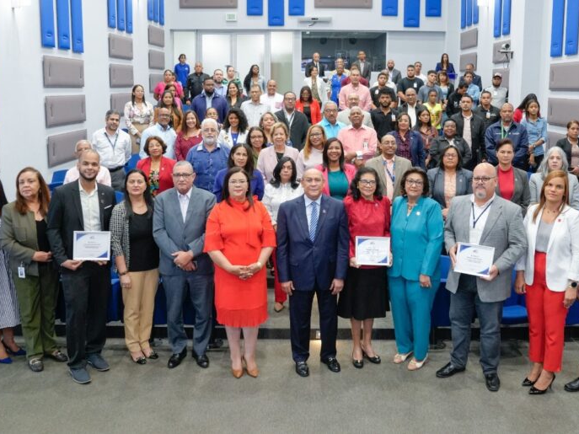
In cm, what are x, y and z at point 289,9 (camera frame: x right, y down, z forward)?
(0, -472, 1524)

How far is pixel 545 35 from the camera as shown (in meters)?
9.59

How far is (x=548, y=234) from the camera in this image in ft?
13.7

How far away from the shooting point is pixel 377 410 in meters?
4.19

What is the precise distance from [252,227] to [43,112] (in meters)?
4.75

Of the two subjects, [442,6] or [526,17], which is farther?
[442,6]

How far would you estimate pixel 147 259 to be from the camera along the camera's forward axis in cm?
484

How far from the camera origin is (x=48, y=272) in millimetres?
4809

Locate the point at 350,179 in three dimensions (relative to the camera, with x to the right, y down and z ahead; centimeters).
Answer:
(52, -32, 576)

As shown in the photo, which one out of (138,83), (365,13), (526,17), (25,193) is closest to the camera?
(25,193)

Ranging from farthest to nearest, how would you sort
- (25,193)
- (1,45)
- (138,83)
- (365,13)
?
(365,13) → (138,83) → (1,45) → (25,193)

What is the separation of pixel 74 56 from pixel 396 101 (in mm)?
4565

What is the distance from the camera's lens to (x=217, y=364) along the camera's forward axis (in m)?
4.99

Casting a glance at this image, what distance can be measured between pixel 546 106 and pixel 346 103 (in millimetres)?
2994

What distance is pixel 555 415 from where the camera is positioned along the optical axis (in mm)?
4074

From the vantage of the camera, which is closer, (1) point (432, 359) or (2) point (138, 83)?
(1) point (432, 359)

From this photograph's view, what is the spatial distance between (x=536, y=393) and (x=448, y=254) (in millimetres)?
1122

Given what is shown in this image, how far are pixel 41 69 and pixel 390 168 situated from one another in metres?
4.61

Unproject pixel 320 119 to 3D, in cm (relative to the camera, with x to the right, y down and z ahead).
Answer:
(44, -137, 935)

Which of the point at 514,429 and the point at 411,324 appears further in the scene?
the point at 411,324

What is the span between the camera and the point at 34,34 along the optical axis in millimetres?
7976

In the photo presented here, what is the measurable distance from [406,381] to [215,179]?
2.59m

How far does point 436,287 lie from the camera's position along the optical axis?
15.6 feet
